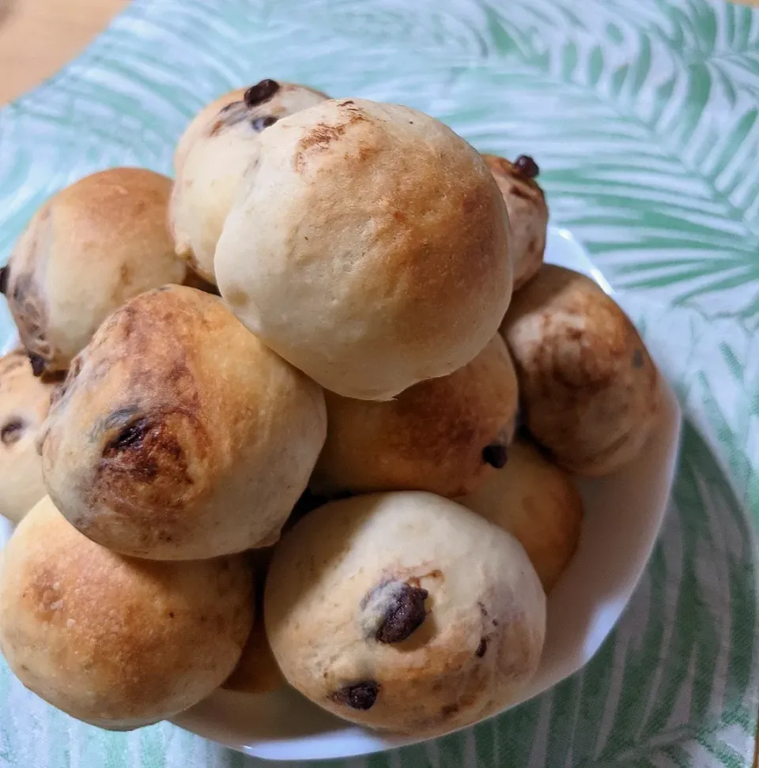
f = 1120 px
**Compare the depth of the white ceramic plate and the round bread bun seen at [368, 248]. Which is farther?**
white ceramic plate

**How far into the scene is the spot at pixel [311, 577], counting from the camera? Answer in mm. A rough figure will do.**
254

**Where along the depth axis is the chocolate chip seen at [396, 610], counting from the camera? Answer in mm. A rough figure will do.**
240

**Estimate how far the white ceramic plate seen at [568, 603] lies from the round bread bun seen at [368, 248] in the physical scene. Answer in mm. A rough figure will do.**
126

**What's the distance from my viewpoint to the spot at pixel [143, 630]? Answer in mm. A rough figure will do.**
249

**Based on this photo, what's the distance between the spot at pixel [185, 649] and the chocolate chip seen at [396, 610]? Answer in mm. A rough figure will do.**
50

**Next, the distance between the spot at pixel [337, 593] and the spot at pixel [311, 577]. Answer in mm. A rough figure will do.**
8

